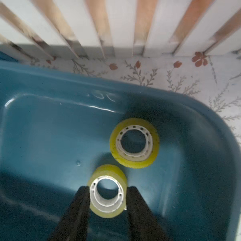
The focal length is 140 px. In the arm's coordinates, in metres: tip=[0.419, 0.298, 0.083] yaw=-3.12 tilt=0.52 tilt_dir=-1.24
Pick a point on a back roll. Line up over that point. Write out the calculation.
Back roll: at (134, 142)
Going straight down, the gripper lands at: (115, 171)
Gap right in the image ≈ 0.020 m
Gap up in the image ≈ 0.027 m
Image right, in the arm's axes = (cos(yaw), sin(yaw)) = (cos(-3.12), sin(-3.12)) = (-1.000, -0.022)
Image up, in the arm's axes = (-sin(yaw), cos(yaw)) = (0.022, -1.000)
Move = gap right · image right + gap up · image up = 0.020 · (-1.000, -0.022) + 0.027 · (0.022, -1.000) = (-0.019, -0.027) m
Goal = tip + move = (0.419, 0.298) + (-0.019, -0.027) = (0.400, 0.271) m
Length of the move = √((-0.019)² + (-0.027)²) = 0.033 m
Lined up already (within 0.02 m)? 0.033 ≥ 0.02, so no
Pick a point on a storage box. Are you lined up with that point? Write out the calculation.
Storage box: at (41, 146)
Going straight down, the gripper lands at: (115, 171)
Gap right in the image ≈ -0.095 m
Gap up in the image ≈ 0.019 m
Image right, in the arm's axes = (cos(yaw), sin(yaw)) = (cos(-3.12), sin(-3.12)) = (-1.000, -0.022)
Image up, in the arm's axes = (-sin(yaw), cos(yaw)) = (0.022, -1.000)
Move = gap right · image right + gap up · image up = -0.095 · (-1.000, -0.022) + 0.019 · (0.022, -1.000) = (0.095, -0.017) m
Goal = tip + move = (0.419, 0.298) + (0.095, -0.017) = (0.514, 0.281) m
Length of the move = √(0.095² + (-0.017)²) = 0.097 m
Lined up (within 0.02 m)? 0.097 ≥ 0.02, so no
